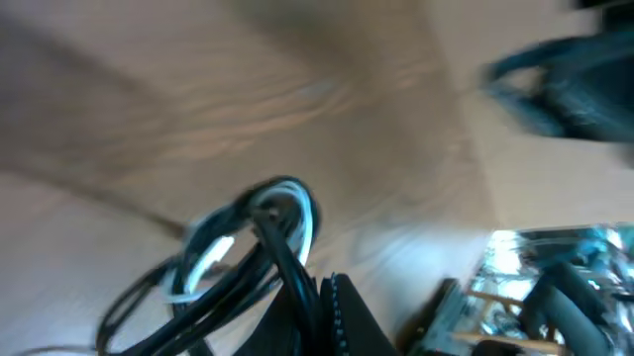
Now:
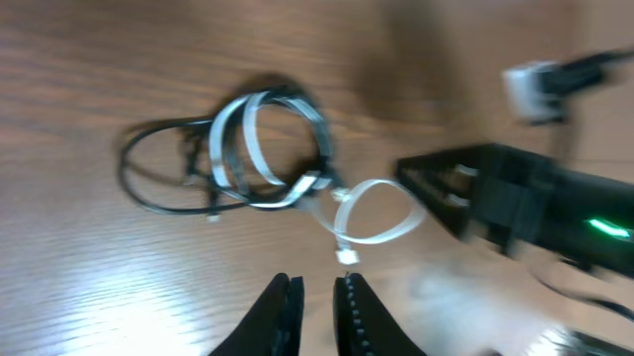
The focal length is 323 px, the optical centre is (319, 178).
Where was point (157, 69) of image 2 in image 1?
[5, 154]
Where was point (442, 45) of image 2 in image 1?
[295, 38]
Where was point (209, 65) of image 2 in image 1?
[65, 131]
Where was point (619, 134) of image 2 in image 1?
[474, 63]
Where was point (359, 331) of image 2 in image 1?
on the gripper
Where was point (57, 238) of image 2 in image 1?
out of view
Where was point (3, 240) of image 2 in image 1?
out of view
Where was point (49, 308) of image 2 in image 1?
out of view
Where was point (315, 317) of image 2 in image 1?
hidden
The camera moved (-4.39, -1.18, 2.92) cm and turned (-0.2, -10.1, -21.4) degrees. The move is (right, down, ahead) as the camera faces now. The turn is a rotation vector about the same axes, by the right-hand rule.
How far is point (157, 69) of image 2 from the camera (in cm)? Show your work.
Match in image 1: (5, 154)
Lens distortion: small
Corrected for the turn = (5, 154) rotated by (0.2, 10.1, 21.4) degrees = (124, 67)
Shift in x = 124 - 157 = -33 px
Pixels from centre = 124 - 319 = -195 px
Depth = (focal length × move right - pixels from centre × move ahead) / shift = (323 × (-4.39) - (-195) × 2.92) / (-33) = (-1417.97 - (-569.4)) / (-33) = -848.57 / (-33) = 25.7 cm
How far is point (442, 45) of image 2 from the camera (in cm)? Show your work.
Match in image 1: (295, 38)
Lens distortion: small
Corrected for the turn = (295, 38) rotated by (0.2, 10.1, 21.4) degrees = (405, 46)
Shift in x = 405 - 442 = -37 px
Pixels from centre = 405 - 319 = 86 px
Depth = (focal length × move right - pixels from centre × move ahead) / shift = (323 × (-4.39) - 86 × 2.92) / (-37) = (-1417.97 - 251.12) / (-37) = -1669.09 / (-37) = 45.1 cm
